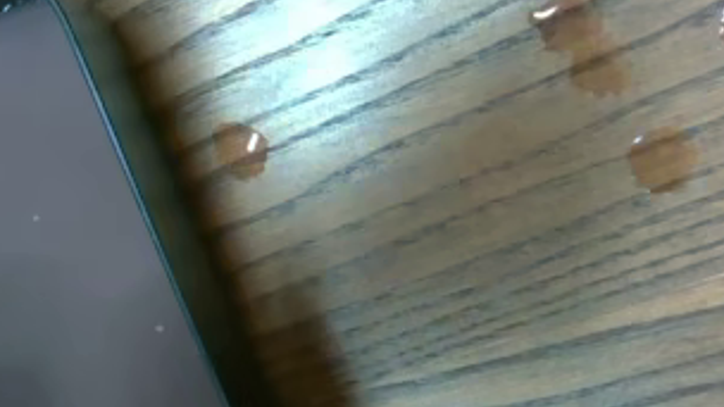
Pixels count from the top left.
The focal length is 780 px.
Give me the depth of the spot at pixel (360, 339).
The camera is 7.0in from the spot at pixel (360, 339).
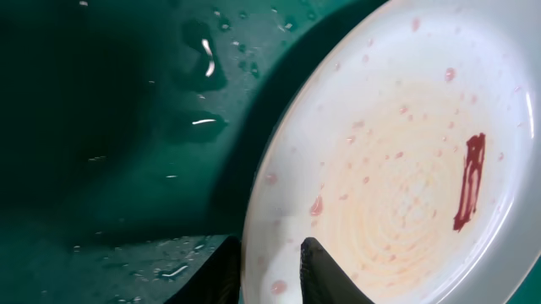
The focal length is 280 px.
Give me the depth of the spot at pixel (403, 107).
The camera is 4.7in from the spot at pixel (403, 107).
